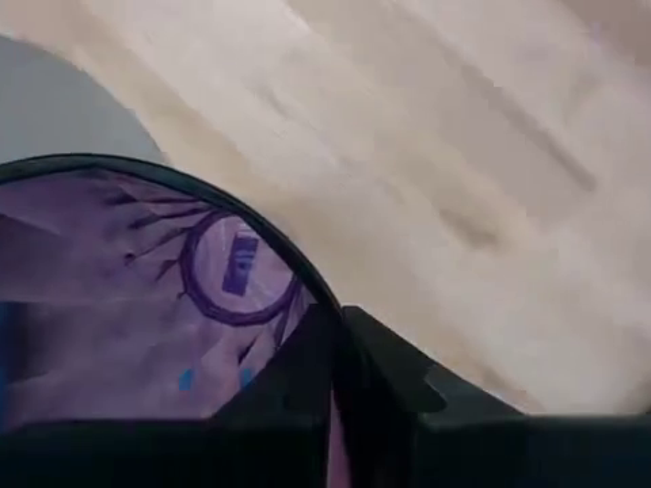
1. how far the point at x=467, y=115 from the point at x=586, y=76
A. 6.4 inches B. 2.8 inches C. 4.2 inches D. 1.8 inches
B. 2.8 inches
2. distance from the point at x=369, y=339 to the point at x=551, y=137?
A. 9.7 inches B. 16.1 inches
A. 9.7 inches
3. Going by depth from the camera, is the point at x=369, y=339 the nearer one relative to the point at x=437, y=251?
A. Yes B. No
A. Yes
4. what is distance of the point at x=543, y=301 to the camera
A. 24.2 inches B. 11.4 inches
B. 11.4 inches
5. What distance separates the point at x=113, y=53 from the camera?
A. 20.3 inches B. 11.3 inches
B. 11.3 inches
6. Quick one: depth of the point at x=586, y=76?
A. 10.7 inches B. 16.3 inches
A. 10.7 inches
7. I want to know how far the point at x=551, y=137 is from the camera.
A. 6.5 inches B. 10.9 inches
B. 10.9 inches
